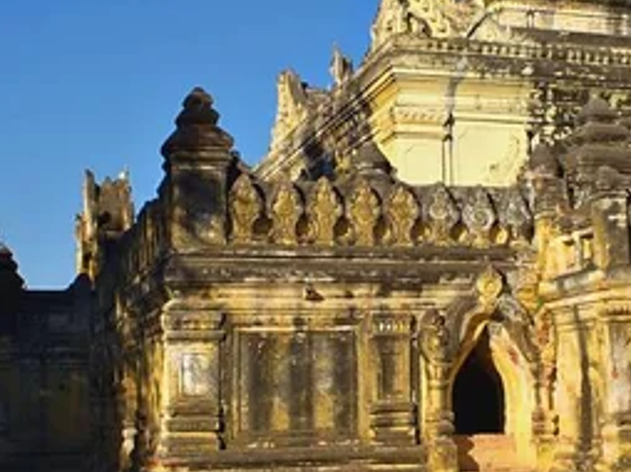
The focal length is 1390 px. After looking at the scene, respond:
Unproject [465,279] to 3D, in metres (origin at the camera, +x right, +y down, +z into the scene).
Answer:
(1.95, 0.56, 18.09)

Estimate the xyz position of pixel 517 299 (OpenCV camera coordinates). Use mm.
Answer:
(2627, 819, 18044)

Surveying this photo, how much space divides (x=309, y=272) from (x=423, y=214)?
1960mm

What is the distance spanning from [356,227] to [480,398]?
5757mm

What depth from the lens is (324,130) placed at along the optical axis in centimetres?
3002

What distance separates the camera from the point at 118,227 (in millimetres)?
28281

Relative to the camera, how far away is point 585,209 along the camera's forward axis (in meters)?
16.8

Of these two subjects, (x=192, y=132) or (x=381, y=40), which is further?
(x=381, y=40)

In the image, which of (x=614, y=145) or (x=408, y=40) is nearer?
(x=614, y=145)

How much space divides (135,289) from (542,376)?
590cm

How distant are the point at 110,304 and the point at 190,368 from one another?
7162 mm

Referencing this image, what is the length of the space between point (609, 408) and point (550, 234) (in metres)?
2.95

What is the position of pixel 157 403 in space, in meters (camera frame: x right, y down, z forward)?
(-1.96, 2.09, 17.60)

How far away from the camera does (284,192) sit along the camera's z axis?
17.5 meters

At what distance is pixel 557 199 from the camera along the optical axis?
18125 millimetres

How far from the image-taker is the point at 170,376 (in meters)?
16.7

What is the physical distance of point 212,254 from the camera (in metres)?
17.0

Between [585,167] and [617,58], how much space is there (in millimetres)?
11051

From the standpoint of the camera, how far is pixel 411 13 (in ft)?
94.2

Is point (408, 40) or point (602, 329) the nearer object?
point (602, 329)

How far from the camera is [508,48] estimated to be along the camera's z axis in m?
26.7
